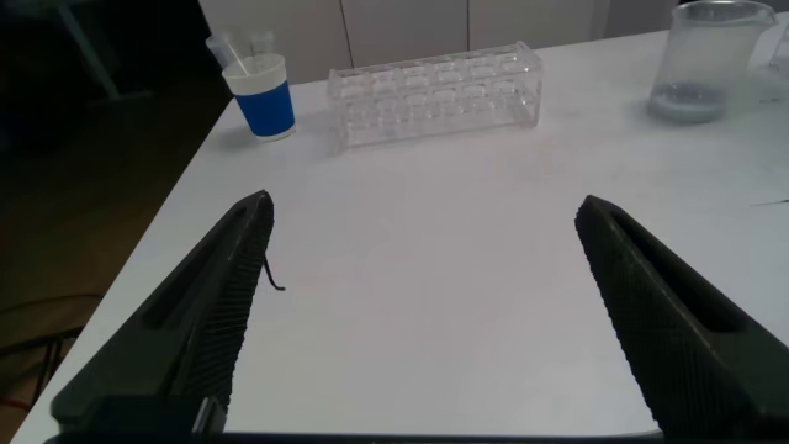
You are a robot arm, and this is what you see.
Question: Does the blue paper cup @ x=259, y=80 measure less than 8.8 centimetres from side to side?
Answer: yes

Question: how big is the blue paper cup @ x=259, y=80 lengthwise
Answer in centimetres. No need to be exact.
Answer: 10

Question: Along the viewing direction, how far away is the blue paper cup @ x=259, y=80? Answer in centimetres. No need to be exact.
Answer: 47

